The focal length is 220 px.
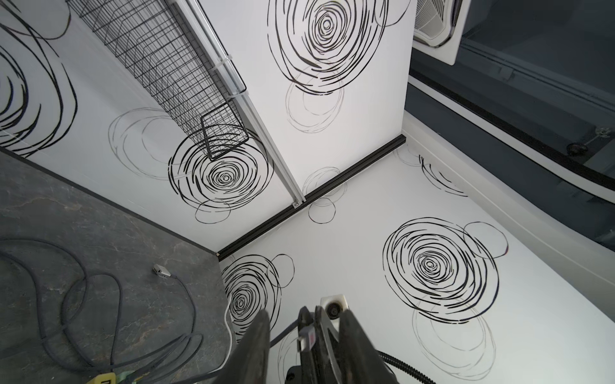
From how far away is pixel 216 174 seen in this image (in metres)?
0.678

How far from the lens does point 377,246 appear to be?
784mm

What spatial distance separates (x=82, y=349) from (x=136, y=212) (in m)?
0.359

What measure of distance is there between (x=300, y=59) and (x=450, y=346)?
83.0cm

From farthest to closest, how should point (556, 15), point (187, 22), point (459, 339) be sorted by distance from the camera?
point (556, 15)
point (459, 339)
point (187, 22)

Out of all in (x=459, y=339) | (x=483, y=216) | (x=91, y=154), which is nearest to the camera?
(x=91, y=154)

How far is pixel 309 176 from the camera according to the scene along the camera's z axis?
0.873 m

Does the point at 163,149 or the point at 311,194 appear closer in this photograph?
the point at 163,149

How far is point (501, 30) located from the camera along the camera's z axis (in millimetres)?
1797

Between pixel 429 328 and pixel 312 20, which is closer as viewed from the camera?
pixel 312 20

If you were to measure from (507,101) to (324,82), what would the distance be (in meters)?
2.341

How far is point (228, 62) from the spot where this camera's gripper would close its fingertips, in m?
0.494

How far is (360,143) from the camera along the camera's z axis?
876 millimetres

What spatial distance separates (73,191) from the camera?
0.461 m

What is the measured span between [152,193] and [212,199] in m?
0.169

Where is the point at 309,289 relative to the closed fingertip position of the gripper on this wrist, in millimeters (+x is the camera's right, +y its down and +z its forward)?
(17, 273, 682)

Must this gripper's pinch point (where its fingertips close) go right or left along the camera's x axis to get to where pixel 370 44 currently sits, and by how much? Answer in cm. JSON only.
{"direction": "right", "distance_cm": 18.4}

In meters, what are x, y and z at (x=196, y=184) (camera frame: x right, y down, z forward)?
(-0.338, -0.028, 0.669)

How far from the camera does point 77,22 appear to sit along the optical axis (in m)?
0.359

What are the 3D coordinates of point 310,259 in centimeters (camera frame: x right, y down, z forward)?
(2.1, 23.6, 83.3)

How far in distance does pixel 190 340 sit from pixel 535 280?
3.147 feet

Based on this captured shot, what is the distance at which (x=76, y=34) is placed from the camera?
14.45 inches

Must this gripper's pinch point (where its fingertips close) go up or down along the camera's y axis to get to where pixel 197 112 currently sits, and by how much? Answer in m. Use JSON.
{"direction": "up", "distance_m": 0.230}

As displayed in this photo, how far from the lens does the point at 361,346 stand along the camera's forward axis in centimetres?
7.0

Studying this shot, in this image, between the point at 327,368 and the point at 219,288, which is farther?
the point at 219,288

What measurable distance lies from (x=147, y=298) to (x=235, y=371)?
1.895ft

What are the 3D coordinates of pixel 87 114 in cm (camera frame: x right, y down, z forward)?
(-44.6, -15.4, 44.1)
